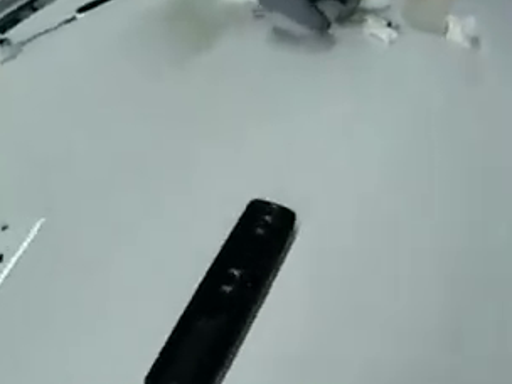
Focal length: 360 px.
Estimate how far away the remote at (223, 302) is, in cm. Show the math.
True size ≈ 4.1 cm
Edges: (197, 288), (253, 319)
Size in pixels = √((253 - 197)² + (319 - 288)²) = 64 px
Depth = focal length · true size / size in pixels = 360 · 4.1 / 64 = 23.1 cm
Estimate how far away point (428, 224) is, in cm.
24.6
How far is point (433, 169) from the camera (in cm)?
27.5
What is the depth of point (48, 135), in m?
0.358
